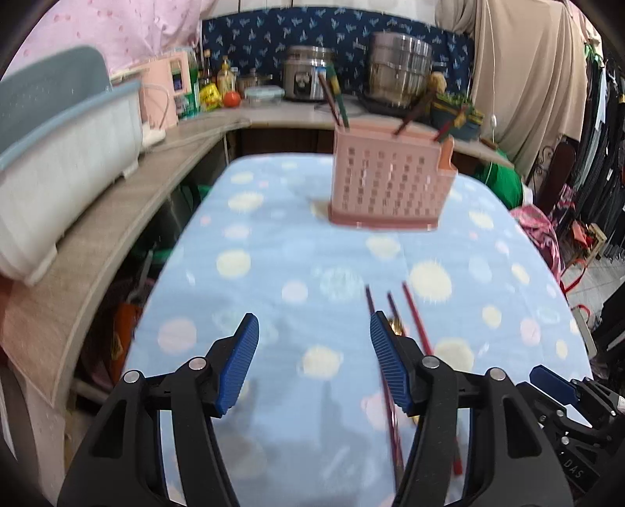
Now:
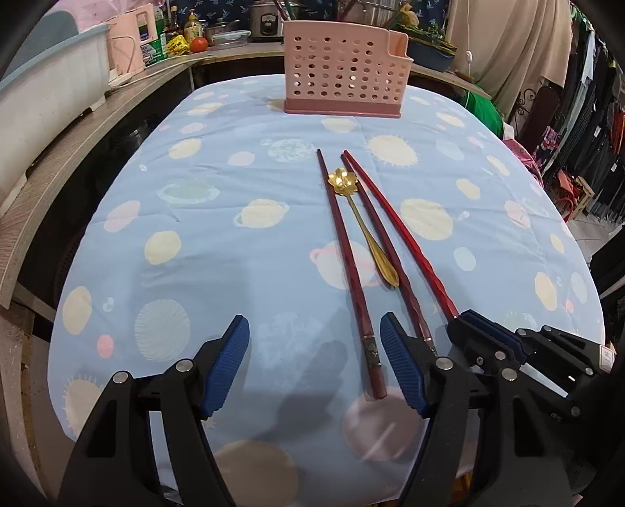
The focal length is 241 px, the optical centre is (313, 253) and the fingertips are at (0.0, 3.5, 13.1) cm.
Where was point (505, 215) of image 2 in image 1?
[519, 337]
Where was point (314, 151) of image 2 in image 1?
[363, 288]
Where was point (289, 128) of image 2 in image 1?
[336, 251]
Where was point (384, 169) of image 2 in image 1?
[424, 308]
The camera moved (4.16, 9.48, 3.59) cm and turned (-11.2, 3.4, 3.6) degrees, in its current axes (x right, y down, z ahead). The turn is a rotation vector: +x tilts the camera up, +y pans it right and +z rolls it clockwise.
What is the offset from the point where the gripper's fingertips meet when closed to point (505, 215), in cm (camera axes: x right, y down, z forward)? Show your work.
Match in image 1: (519, 337)
Lens distortion: too large to triangulate
Depth by eye ≈ 21.6 cm
Right of the camera ≈ 22.8 cm
Down from the camera ≈ -4.5 cm
From the fingertips = (right, down, depth) − fingertips = (22.8, -4.5, 21.6) − (0.0, 3.5, 13.1) = (22.8, -8.0, 8.5) cm
If I closed now, would that point be between the fingertips? no
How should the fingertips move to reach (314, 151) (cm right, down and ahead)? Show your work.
Match in image 1: (363, 288)
Lens distortion: too large to triangulate
Depth by eye ≈ 24.9 cm
Right of the camera ≈ 0.1 cm
Down from the camera ≈ -11.2 cm
From the fingertips = (right, down, depth) − fingertips = (0.1, -11.2, 24.9) − (0.0, 3.5, 13.1) = (0.1, -14.7, 11.8) cm
If I closed now, would that point be between the fingertips? no
